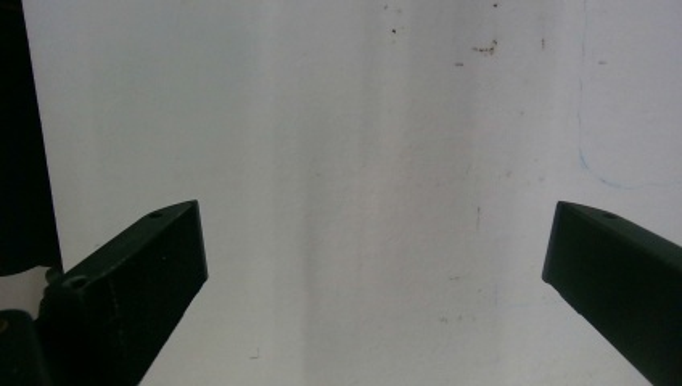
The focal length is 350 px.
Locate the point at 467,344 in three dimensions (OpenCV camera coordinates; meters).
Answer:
(0.080, 0.097, 0.221)

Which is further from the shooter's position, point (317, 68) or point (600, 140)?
point (600, 140)

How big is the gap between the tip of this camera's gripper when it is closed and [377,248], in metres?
0.098

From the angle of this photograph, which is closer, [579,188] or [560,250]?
[560,250]

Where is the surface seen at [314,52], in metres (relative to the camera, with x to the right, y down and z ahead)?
(-0.014, -0.076, 0.188)

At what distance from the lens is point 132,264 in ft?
0.212

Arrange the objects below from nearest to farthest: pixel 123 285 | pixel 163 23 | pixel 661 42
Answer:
pixel 123 285 → pixel 163 23 → pixel 661 42

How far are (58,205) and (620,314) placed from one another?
0.241 m

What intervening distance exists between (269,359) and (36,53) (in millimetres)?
207

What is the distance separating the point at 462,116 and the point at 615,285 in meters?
0.139

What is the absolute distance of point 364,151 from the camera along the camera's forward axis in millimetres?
198

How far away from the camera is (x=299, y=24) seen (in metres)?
0.186

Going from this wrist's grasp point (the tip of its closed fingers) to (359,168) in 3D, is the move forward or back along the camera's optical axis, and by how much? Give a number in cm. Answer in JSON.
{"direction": "forward", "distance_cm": 8.7}

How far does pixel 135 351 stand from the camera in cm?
6.5

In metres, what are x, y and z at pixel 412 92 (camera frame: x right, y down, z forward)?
(0.041, -0.056, 0.196)

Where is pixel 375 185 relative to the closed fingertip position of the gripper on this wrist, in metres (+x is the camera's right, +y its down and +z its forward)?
(0.011, -0.010, 0.089)

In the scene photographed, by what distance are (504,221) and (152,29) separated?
0.224 meters

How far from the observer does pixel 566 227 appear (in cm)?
9.2

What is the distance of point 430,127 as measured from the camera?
0.200 m

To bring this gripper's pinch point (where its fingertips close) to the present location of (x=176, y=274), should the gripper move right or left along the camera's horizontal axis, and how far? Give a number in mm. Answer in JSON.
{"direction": "left", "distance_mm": 46}

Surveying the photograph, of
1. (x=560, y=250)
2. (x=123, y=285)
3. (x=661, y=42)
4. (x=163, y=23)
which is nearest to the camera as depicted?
(x=123, y=285)

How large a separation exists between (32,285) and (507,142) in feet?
0.918

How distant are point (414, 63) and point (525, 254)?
5.30 inches

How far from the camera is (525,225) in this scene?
213 mm

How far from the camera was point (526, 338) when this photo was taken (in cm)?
22.4

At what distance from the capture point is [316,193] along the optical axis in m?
0.199

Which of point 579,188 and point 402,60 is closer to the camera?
point 402,60
